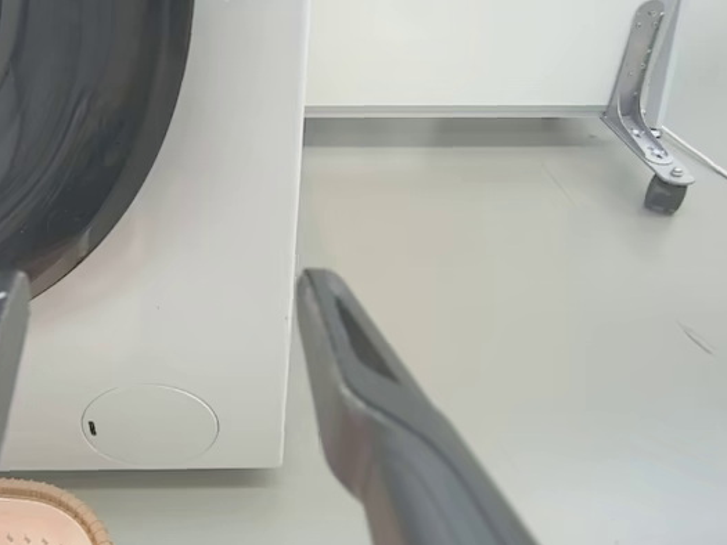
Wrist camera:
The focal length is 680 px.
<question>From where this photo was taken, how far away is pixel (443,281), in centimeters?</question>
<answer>91.3 cm</answer>
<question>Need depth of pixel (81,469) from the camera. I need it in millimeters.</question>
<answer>564 mm</answer>
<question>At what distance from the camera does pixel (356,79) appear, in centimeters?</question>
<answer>107.1 cm</answer>
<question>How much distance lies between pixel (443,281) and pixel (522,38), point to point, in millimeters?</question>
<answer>409 mm</answer>
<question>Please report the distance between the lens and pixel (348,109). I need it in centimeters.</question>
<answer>111.7 cm</answer>
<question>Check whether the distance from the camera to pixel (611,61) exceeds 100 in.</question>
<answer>Nope</answer>
